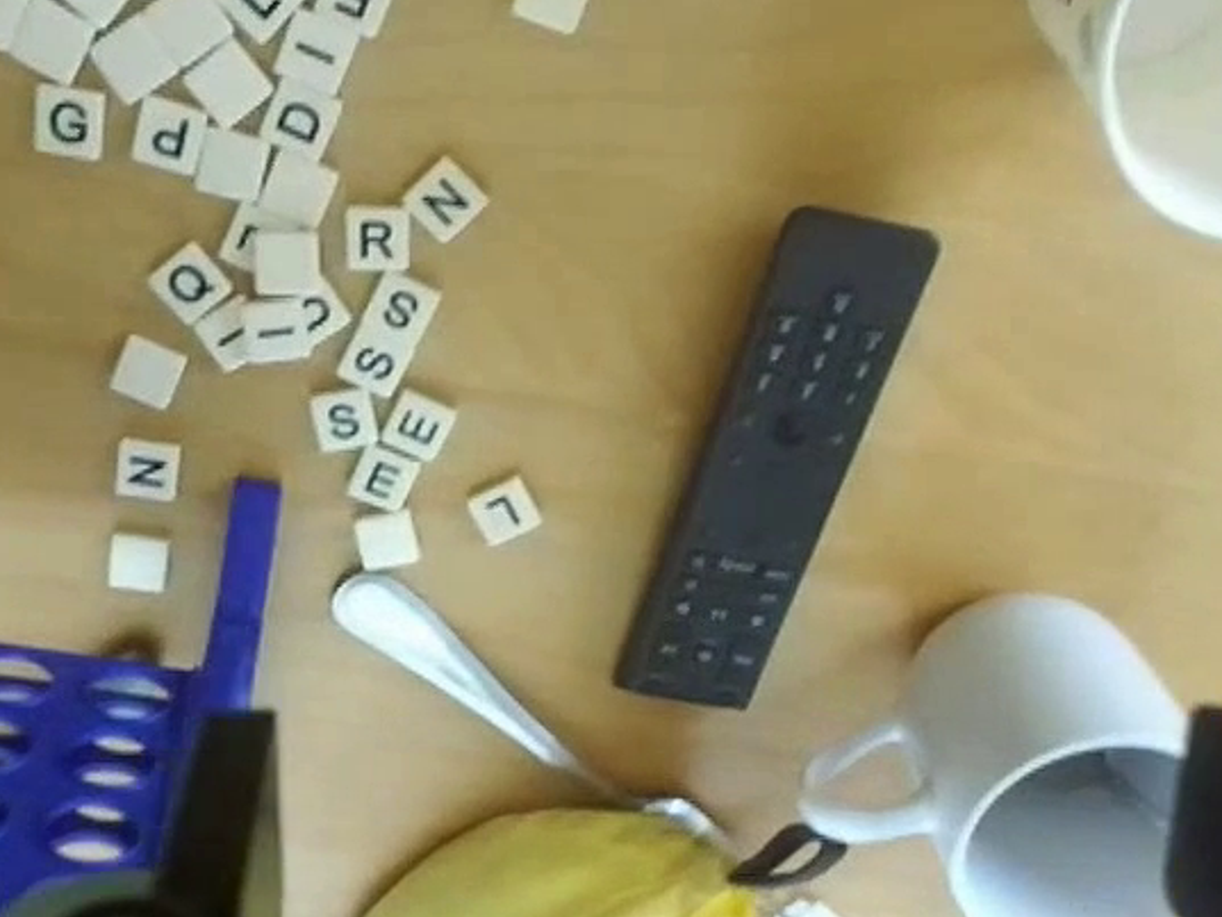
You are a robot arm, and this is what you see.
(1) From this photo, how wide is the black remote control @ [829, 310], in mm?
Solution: ~44 millimetres.
